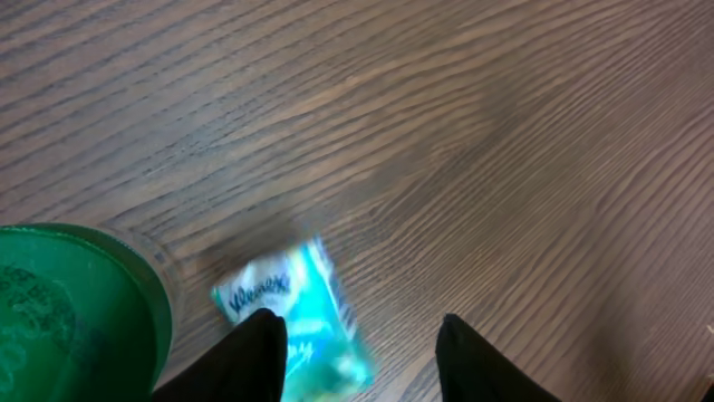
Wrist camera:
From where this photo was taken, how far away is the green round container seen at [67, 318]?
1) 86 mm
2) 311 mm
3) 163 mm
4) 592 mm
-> 1
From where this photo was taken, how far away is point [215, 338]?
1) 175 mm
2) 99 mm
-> 1
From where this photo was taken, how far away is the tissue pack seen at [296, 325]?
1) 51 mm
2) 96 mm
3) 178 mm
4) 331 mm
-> 3
